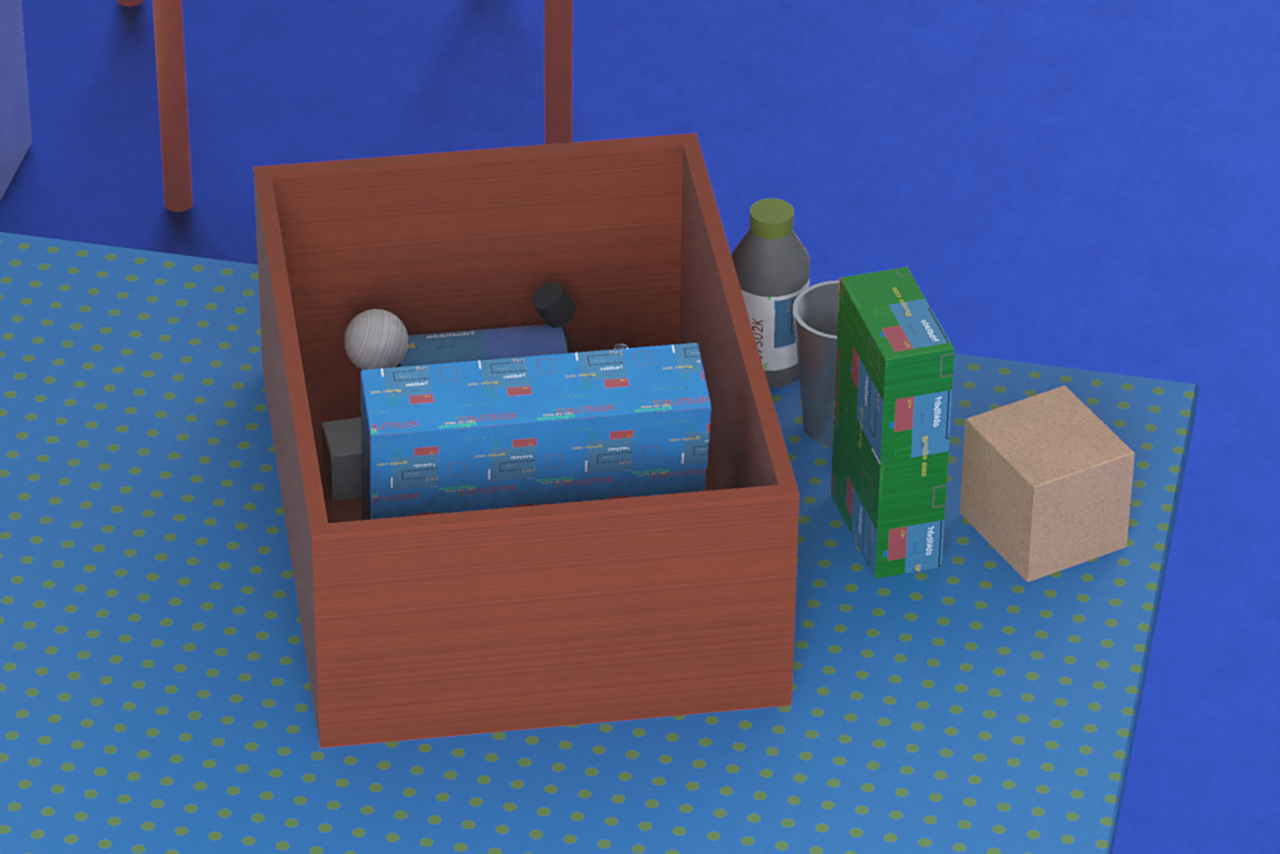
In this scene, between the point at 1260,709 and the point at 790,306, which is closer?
the point at 790,306

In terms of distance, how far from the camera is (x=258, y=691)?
10.438 feet

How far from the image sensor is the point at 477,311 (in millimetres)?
3436

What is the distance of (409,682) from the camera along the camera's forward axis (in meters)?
3.12

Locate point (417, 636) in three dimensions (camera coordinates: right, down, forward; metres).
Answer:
(-0.138, 0.129, 3.095)

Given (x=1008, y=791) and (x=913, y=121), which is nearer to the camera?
(x=1008, y=791)

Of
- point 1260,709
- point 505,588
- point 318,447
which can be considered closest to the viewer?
point 505,588

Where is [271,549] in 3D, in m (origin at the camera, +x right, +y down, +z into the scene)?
(-0.243, 0.081, 3.296)

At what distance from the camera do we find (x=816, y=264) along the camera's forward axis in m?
4.85

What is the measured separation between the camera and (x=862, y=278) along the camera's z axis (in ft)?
10.62

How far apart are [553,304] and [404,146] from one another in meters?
1.66

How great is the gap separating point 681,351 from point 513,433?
12.5 centimetres

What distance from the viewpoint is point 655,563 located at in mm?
3089

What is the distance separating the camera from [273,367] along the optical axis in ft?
10.86

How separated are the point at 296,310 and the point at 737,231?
1.52 metres

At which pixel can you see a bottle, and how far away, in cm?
(773, 285), 339.0 cm

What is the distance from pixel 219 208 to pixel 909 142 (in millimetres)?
694

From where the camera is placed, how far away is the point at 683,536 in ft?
10.10

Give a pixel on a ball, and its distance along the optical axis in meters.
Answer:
(376, 340), 3.320 meters
